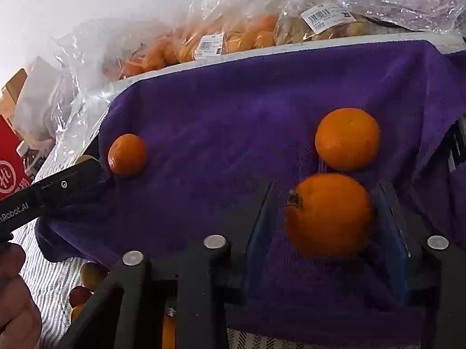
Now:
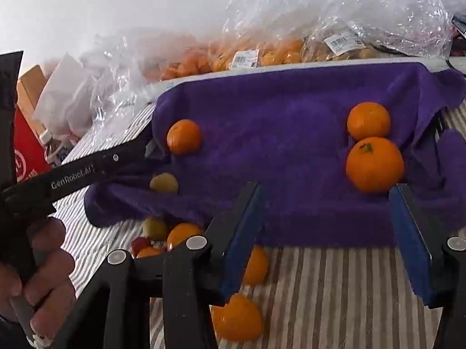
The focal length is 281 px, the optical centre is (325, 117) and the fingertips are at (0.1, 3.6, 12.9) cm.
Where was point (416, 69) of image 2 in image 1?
[421, 50]
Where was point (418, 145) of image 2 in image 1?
[423, 177]
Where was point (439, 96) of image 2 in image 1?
[454, 89]
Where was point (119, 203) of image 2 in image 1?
[62, 240]
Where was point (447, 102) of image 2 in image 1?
out of view
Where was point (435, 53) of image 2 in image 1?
[447, 27]
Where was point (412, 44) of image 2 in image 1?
[415, 15]
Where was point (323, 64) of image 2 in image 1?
[295, 48]
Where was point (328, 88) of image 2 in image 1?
[301, 81]
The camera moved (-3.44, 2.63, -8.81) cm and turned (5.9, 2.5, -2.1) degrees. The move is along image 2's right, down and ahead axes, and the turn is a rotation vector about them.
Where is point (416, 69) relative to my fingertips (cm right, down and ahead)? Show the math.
Match in image 1: (421, 50)
Lens distortion: small
Without the rotation = (421, 50) rotated by (-5.9, -2.5, 2.1) degrees = (408, 84)
Shift in y = 84 - 69 = 15 px
Pixels from centre = 84 - 117 = -33 px
Depth = (focal length × move down - pixels from centre × move ahead) / shift = (281 × 2.63 - (-33) × (-8.81)) / 15 = (739.03 - 290.73) / 15 = 448.3 / 15 = 29.9 cm
Right of the camera ≈ 10.1 cm
Down from the camera ≈ -5.3 cm
Offset = (right, down, depth) - fingertips = (10.1, -5.3, 29.9) - (0.1, 3.6, 12.9) = (10.0, -8.9, 17.0) cm
Would closing now pinch that exact spot? no
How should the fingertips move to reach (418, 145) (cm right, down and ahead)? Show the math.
Match in image 1: (423, 177)
Lens distortion: small
Without the rotation = (423, 177) rotated by (-5.9, -2.5, 2.1) degrees = (409, 210)
Shift in y = 210 - 145 = 65 px
Pixels from centre = 210 - 117 = 93 px
Depth = (focal length × move down - pixels from centre × move ahead) / shift = (281 × 2.63 - 93 × (-8.81)) / 65 = (739.03 - (-819.33)) / 65 = 1558.36 / 65 = 24.0 cm
Right of the camera ≈ 8.3 cm
Down from the camera ≈ 2.6 cm
Offset = (right, down, depth) - fingertips = (8.3, 2.6, 24.0) - (0.1, 3.6, 12.9) = (8.2, -1.0, 11.1) cm
Would closing now pinch that exact spot? no
